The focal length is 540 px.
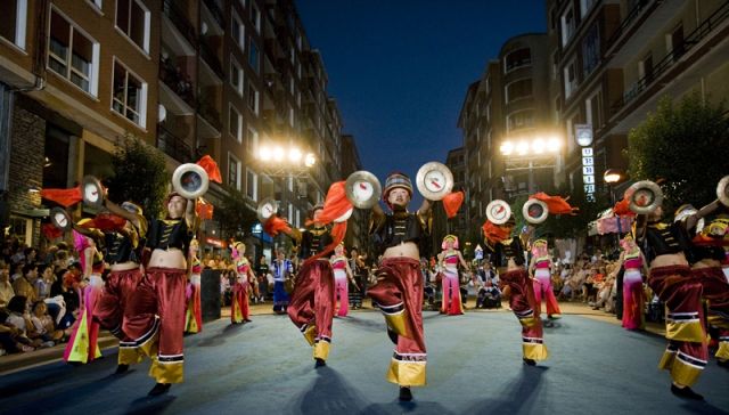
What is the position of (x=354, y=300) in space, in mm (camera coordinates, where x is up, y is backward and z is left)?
(-3237, -18844, 338)

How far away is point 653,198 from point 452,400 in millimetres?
3005

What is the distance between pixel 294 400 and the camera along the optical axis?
5.33 meters

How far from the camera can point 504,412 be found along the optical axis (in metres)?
4.87

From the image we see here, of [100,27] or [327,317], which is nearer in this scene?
[327,317]

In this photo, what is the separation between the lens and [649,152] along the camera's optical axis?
16109 millimetres

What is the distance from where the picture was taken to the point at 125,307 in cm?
649

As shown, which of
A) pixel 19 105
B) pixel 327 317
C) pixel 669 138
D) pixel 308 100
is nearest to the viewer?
pixel 327 317

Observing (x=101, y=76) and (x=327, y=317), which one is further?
(x=101, y=76)

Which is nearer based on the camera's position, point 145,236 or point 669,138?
point 145,236

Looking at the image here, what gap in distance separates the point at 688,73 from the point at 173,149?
20344 mm

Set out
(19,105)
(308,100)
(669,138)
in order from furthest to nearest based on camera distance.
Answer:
1. (308,100)
2. (669,138)
3. (19,105)

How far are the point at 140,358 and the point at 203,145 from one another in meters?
23.0

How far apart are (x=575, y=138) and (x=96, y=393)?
1114 inches

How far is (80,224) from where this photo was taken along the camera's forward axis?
755cm

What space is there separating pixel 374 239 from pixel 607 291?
39.4ft

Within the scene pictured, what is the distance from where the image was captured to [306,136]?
172 ft

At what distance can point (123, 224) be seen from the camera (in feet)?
22.9

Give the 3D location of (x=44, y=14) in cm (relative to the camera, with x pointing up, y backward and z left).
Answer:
(507, -1420, 839)

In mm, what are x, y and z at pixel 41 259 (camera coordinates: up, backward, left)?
(-1218, -12695, 7587)

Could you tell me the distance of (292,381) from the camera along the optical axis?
627cm

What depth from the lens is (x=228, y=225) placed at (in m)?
26.1

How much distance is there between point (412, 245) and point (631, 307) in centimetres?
759
